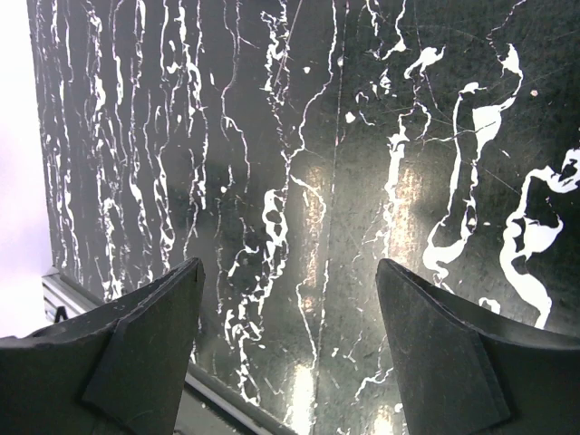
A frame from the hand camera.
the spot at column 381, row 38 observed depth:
20.7 cm
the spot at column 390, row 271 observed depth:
12.9 cm
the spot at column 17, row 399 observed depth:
5.4 cm
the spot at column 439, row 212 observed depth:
20.0 cm
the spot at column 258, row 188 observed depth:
28.6 cm
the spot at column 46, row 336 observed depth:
7.1 cm
